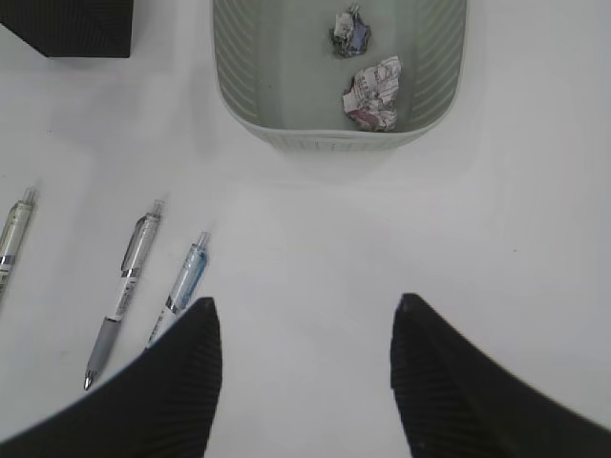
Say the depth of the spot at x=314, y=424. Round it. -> About 35 cm from the camera.
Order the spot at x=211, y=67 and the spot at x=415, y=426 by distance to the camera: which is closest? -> I'd say the spot at x=415, y=426.
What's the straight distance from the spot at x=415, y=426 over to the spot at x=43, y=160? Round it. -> It comes to 38 cm.
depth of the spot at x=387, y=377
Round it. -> Around 35 cm.
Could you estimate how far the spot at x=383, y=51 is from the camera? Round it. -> Around 38 cm.
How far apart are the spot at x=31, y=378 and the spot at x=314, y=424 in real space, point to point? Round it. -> 22 cm
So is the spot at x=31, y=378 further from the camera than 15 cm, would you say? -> Yes
